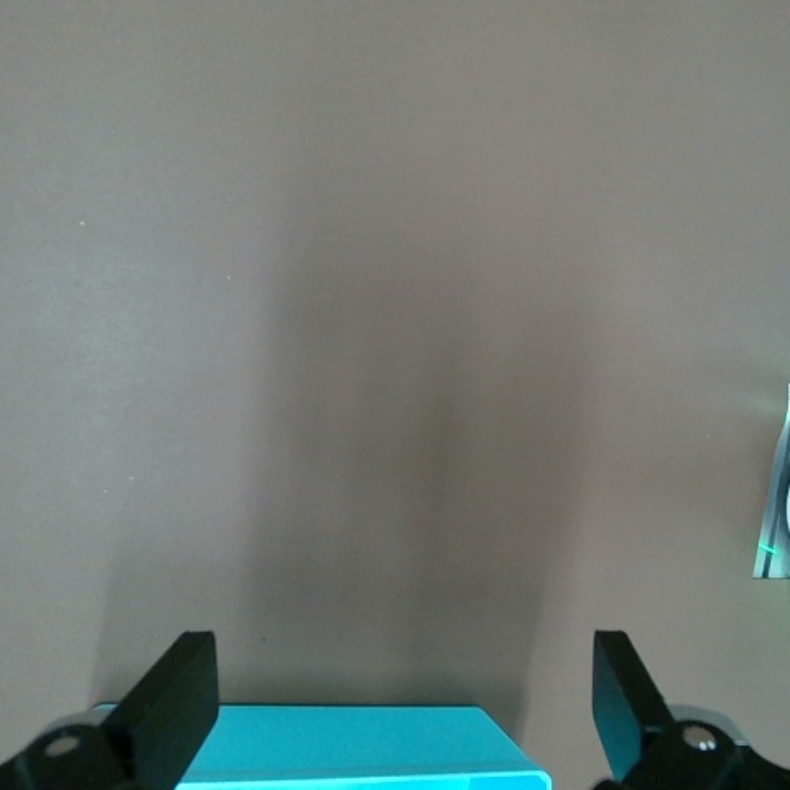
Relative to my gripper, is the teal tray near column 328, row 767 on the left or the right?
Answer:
Left
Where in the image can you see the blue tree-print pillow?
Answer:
Not visible
